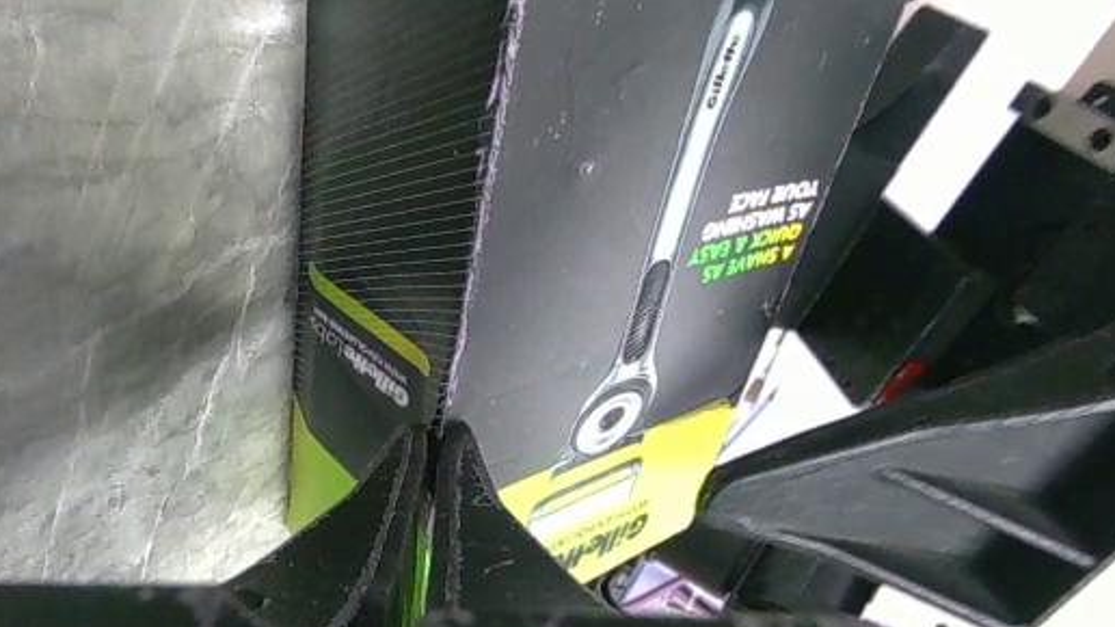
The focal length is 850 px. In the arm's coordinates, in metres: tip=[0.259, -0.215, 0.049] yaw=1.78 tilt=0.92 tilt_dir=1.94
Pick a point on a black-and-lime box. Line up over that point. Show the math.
Black-and-lime box: at (597, 39)
Going straight down, the gripper lands at: (357, 399)
Offset right in the picture: about 0.028 m
Offset up in the picture: about 0.066 m
Picture right, in the arm's axes = (cos(yaw), sin(yaw)) = (cos(1.78), sin(1.78)) = (-0.208, 0.978)
Picture up, in the arm's axes = (-sin(yaw), cos(yaw)) = (-0.978, -0.208)
Move = offset right * picture right + offset up * picture up = 0.028 * (-0.208, 0.978) + 0.066 * (-0.978, -0.208) = (-0.070, 0.014) m
New position = tip + move = (0.259, -0.215) + (-0.070, 0.014) = (0.189, -0.201) m
Distance to move = sqrt((-0.070)^2 + 0.014^2) = 0.071 m
Lined up already (within 0.02 m)? 0.071 >= 0.02, so no
